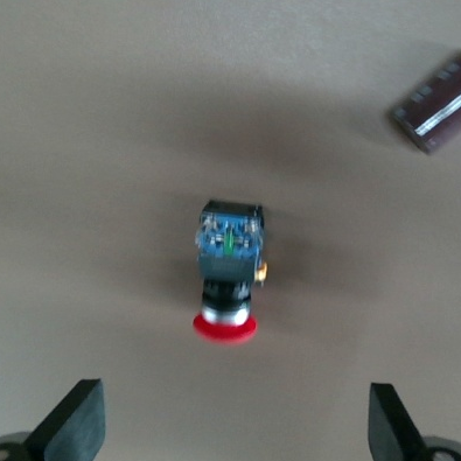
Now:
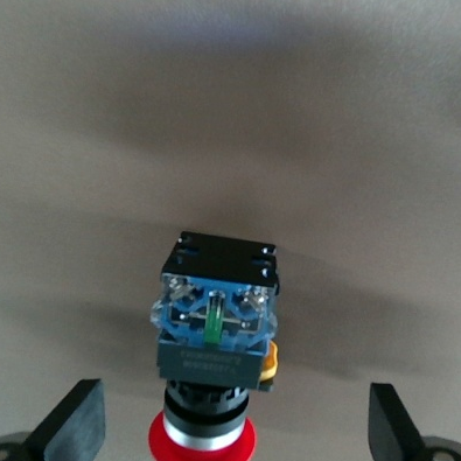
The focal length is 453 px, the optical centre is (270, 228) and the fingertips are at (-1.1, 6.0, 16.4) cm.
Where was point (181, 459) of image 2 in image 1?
[213, 331]
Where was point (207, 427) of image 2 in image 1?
[227, 310]
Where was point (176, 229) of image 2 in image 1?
[206, 197]
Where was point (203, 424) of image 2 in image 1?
[225, 306]
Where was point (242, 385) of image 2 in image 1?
[245, 280]
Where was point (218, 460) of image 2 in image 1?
[236, 332]
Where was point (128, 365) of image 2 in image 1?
[181, 291]
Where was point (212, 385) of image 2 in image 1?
[229, 281]
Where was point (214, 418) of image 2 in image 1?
[230, 302]
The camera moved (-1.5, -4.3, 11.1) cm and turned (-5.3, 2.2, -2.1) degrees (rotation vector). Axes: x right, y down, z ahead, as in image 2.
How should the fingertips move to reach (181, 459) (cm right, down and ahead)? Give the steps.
Same point in image 1: (213, 331)
Lens distortion: small
With the camera's turn undone = (213, 331) rotated by (5.3, -2.2, 2.1) degrees = (193, 286)
Disparity in y = 286 - 459 = -173 px
Pixels from centre = 286 - 228 = 58 px
Depth = (focal length * move down - pixels from centre * move ahead) / disparity = (453 * (-4.3) - 58 * 11.1) / (-173) = (-1947.9 - 643.8) / (-173) = -2591.7 / (-173) = 15.0 cm
Right of the camera = (x - centre x) * depth / focal length = (181 - 270) * 15.0 / 453 = -2.9 cm
Down from the camera = (y - centre y) * depth / focal length = (459 - 228) * 15.0 / 453 = 7.6 cm
Offset = (right, down, depth) - fingertips = (-2.9, 7.6, 15.0) - (-1.1, 6.0, 16.4) = (-1.8, 1.6, -1.4) cm
Between the fingers? maybe
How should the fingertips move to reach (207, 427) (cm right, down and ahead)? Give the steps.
Same point in image 1: (227, 310)
Lens distortion: small
With the camera's turn undone = (227, 310) rotated by (5.3, -2.2, 2.1) degrees = (208, 266)
Disparity in y = 266 - 427 = -161 px
Pixels from centre = 266 - 228 = 38 px
Depth = (focal length * move down - pixels from centre * move ahead) / disparity = (453 * (-4.3) - 38 * 11.1) / (-161) = (-1947.9 - 421.8) / (-161) = -2369.7 / (-161) = 14.7 cm
Right of the camera = (x - centre x) * depth / focal length = (207 - 270) * 14.7 / 453 = -2.0 cm
Down from the camera = (y - centre y) * depth / focal length = (427 - 228) * 14.7 / 453 = 6.5 cm
Offset = (right, down, depth) - fingertips = (-2.0, 6.5, 14.7) - (-1.1, 6.0, 16.4) = (-0.9, 0.5, -1.7) cm
Between the fingers? yes
